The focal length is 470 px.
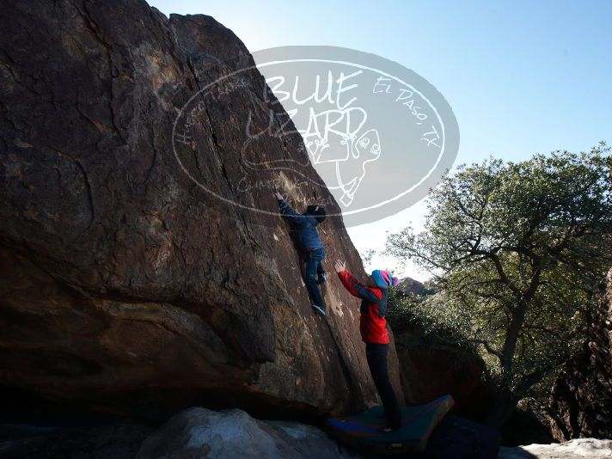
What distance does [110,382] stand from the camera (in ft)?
18.4

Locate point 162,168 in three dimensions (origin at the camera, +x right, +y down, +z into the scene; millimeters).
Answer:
(-1555, -664, 5078)

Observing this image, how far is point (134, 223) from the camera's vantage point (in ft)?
15.3

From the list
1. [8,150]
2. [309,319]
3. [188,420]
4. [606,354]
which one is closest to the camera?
[8,150]

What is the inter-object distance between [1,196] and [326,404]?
4.89 meters

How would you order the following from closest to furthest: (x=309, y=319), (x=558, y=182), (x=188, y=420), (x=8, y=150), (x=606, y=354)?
1. (x=8, y=150)
2. (x=188, y=420)
3. (x=309, y=319)
4. (x=606, y=354)
5. (x=558, y=182)

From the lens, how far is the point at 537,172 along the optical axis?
1485cm

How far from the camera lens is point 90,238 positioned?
434 cm

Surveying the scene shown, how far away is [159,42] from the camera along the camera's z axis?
19.4ft

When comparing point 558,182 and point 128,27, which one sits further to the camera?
point 558,182

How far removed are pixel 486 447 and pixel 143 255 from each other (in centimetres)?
537

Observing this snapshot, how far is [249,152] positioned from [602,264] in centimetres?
1204

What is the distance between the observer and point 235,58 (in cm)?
874

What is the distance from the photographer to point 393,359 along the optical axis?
36.8 ft

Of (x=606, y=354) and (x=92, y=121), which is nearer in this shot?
(x=92, y=121)

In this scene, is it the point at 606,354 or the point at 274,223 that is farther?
the point at 606,354

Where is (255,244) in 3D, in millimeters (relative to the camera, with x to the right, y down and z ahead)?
(-675, 202, 6306)

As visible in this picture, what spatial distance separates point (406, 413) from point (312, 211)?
3.57 metres

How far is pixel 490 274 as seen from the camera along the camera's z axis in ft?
54.3

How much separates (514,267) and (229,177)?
13.3m

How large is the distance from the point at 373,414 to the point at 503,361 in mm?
9204

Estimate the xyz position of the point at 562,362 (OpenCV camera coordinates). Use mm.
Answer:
(7894, 4086, 14372)

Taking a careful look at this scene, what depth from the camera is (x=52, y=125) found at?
4342 millimetres
